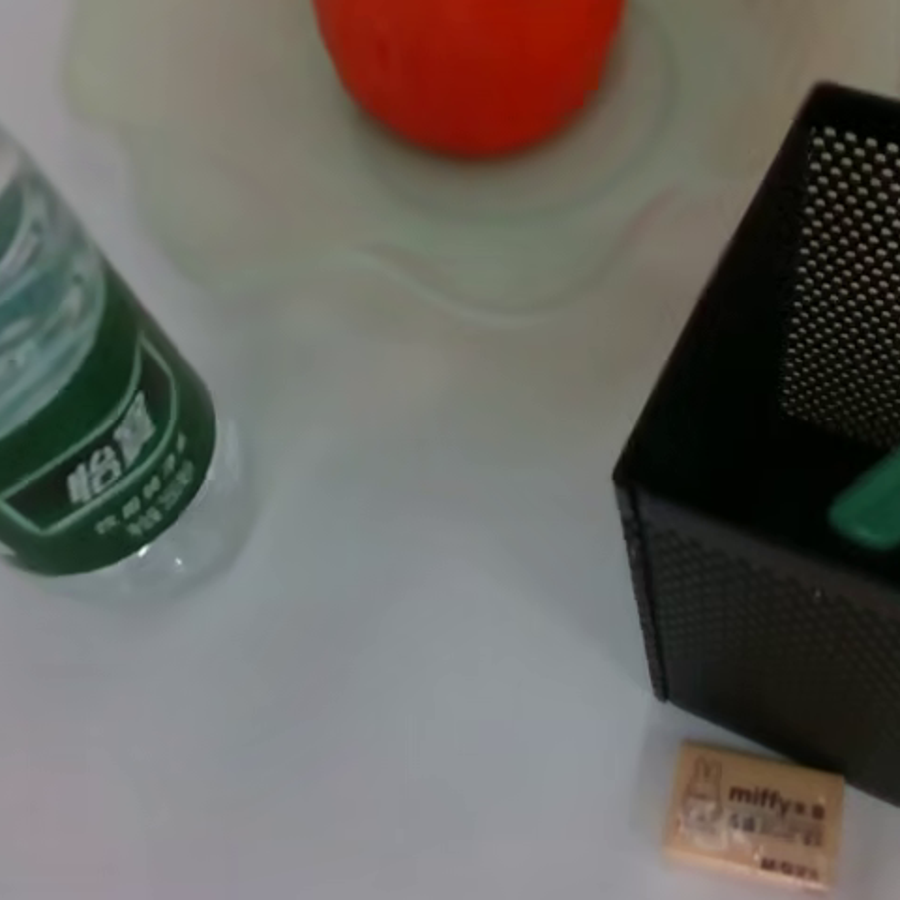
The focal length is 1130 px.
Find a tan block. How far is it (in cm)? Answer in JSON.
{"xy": [758, 816], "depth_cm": 21.5}
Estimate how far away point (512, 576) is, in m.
0.260
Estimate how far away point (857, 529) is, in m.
0.239
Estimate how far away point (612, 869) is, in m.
0.227
